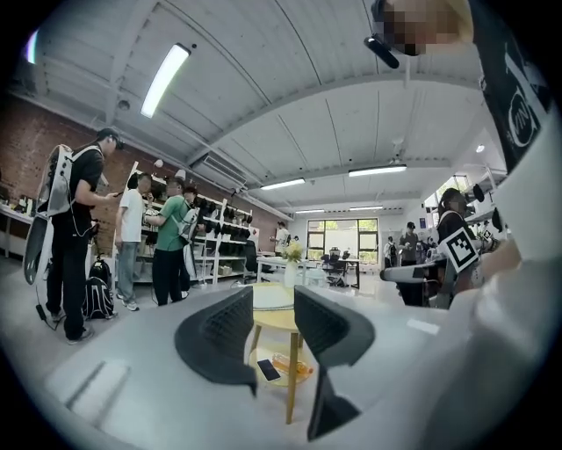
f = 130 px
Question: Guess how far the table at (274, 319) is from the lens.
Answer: The depth is 1.4 feet.

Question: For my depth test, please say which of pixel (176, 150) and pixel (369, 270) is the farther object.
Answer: My answer is pixel (369, 270).

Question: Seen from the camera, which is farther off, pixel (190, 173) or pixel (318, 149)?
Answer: Pixel (190, 173) is further away.

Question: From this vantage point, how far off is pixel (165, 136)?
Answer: The camera is 6.5 feet from pixel (165, 136).

